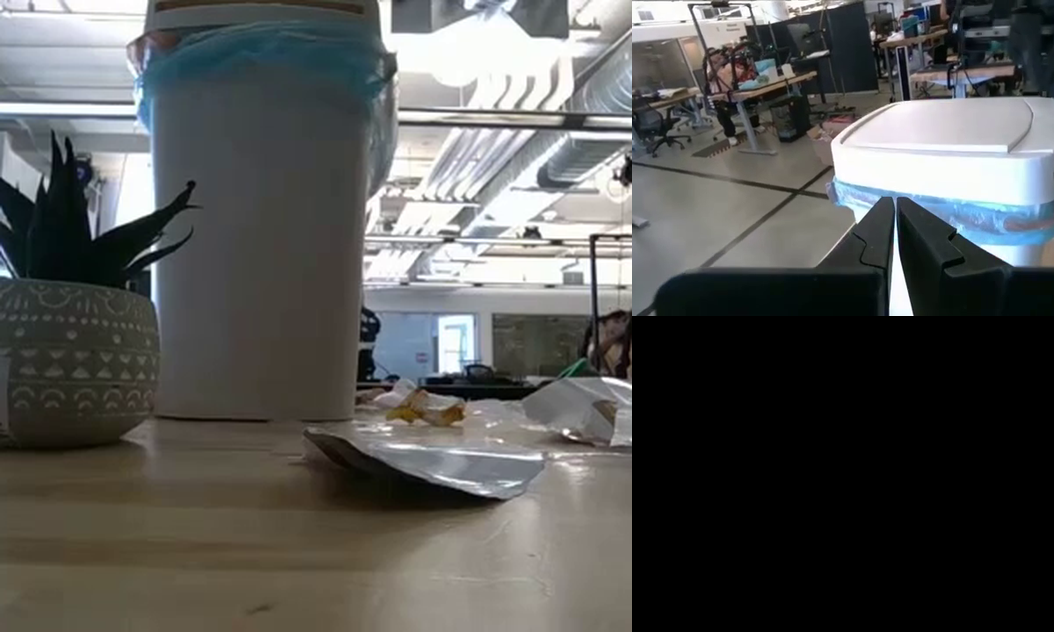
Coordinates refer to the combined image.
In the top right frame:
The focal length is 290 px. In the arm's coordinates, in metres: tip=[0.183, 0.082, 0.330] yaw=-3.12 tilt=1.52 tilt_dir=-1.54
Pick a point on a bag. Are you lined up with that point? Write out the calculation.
Bag: pixel (974, 215)
Going straight down, the gripper lands at: (908, 286)
Offset right in the image: about 0.058 m
Offset up in the image: about 0.091 m
Image right, in the arm's axes = (cos(yaw), sin(yaw)) = (cos(-3.12), sin(-3.12)) = (-1.000, -0.022)
Image up, in the arm's axes = (-sin(yaw), cos(yaw)) = (0.022, -1.000)
Move = offset right * image right + offset up * image up = 0.058 * (-1.000, -0.022) + 0.091 * (0.022, -1.000) = (-0.056, -0.092) m
Target = tip + move = (0.183, 0.082) + (-0.056, -0.092) = (0.127, -0.010) m
Distance to move = sqrt((-0.056)^2 + (-0.092)^2) = 0.108 m
Lined up (within 0.02 m)? 0.108 >= 0.02, so no
